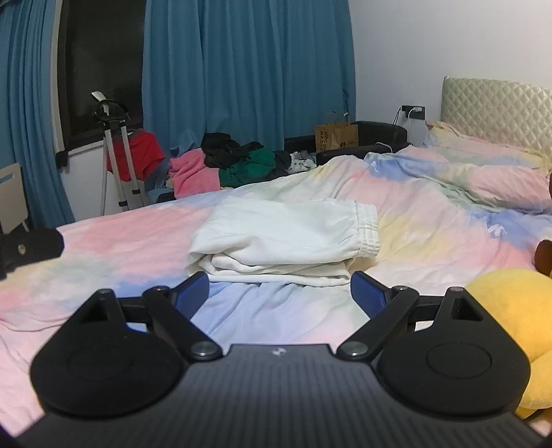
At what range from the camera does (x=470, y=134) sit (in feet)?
3.359

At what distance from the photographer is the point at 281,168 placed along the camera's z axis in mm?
1389

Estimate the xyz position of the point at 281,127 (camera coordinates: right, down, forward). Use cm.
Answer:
(0.0, -66.8, 181.5)

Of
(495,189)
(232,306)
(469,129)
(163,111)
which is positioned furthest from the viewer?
(163,111)

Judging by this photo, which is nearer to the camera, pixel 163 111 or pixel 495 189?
pixel 495 189

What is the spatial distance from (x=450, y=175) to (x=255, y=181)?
92.5 centimetres

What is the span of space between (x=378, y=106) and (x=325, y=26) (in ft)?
2.639

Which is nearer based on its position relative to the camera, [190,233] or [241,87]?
[190,233]

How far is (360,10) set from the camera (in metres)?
1.525

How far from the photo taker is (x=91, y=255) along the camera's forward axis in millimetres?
537

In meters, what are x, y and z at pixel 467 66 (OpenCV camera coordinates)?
(1.057, -0.862, 0.978)

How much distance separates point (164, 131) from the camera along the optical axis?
155.0cm

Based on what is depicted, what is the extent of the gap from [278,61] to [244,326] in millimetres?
1850

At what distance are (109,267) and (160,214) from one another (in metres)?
0.235

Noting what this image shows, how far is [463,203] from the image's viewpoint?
60.3 cm

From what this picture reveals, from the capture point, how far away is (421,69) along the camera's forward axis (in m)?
1.291

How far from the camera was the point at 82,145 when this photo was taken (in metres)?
1.456
